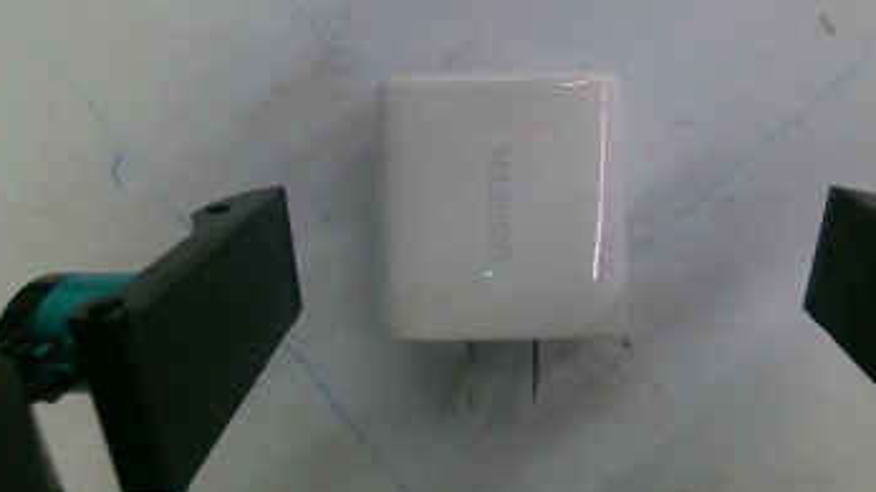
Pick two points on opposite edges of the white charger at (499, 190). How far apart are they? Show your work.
Real size ≈ 4.6 cm
Edge pixels: (497, 73), (503, 338)
Size in pixels = √((503 - 497)² + (338 - 73)²) = 265 px
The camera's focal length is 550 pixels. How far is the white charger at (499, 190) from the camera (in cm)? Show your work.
Distance from the camera = focal length · real size / size in pixels = 550 · 4.6 / 265 = 9.5 cm
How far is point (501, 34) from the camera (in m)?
0.126
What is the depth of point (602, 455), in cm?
12.1
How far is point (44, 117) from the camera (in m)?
0.127
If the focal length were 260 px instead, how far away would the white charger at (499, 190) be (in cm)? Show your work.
Distance from the camera = focal length · real size / size in pixels = 260 · 4.6 / 265 = 4.5 cm
